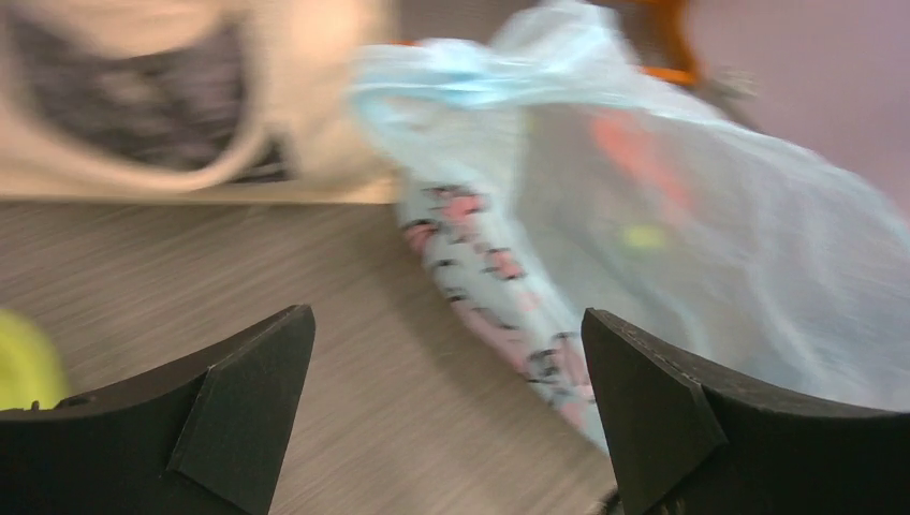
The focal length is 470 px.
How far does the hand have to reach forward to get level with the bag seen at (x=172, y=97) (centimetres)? 11.9cm.
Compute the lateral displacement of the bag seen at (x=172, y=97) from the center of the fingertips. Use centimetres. 13.2cm to the left.
